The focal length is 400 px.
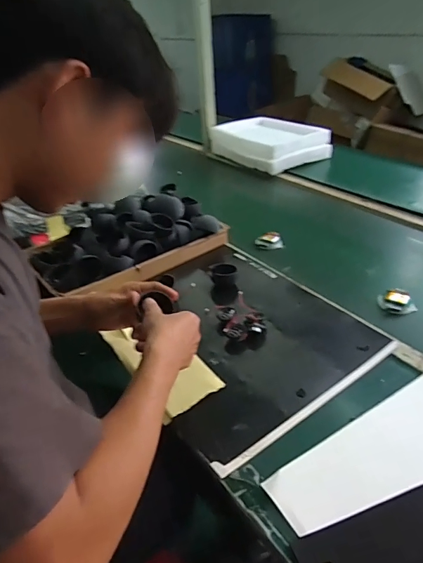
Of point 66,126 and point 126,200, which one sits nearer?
point 66,126

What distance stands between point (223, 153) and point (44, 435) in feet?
4.730

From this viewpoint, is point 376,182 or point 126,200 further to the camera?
point 376,182

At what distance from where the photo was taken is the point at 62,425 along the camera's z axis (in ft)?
1.100

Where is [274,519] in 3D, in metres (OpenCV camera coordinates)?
(0.070, 0.266, 0.448)

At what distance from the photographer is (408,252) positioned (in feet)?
3.046

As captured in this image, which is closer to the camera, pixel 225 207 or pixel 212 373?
pixel 212 373

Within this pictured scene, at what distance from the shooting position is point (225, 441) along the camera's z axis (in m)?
0.541

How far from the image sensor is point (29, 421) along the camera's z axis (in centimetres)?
30.2

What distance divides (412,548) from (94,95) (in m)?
0.566

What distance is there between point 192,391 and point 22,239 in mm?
713

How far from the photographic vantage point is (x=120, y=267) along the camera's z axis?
0.845 m

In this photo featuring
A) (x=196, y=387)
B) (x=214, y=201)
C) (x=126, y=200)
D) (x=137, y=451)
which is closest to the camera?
(x=137, y=451)

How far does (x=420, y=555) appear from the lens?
40.4cm

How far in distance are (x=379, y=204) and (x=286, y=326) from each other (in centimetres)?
57.9

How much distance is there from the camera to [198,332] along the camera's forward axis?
57.9 centimetres

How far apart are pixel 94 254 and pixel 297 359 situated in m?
0.490

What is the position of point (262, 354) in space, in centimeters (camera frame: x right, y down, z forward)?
(8.6, 12.4, 67.8)

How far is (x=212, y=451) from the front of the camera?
527 millimetres

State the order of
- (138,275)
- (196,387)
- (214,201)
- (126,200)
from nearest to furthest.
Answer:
(196,387), (138,275), (126,200), (214,201)

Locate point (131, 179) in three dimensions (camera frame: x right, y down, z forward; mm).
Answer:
(-98, -125, 491)

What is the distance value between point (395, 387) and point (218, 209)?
1.046 m

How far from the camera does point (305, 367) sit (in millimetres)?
659
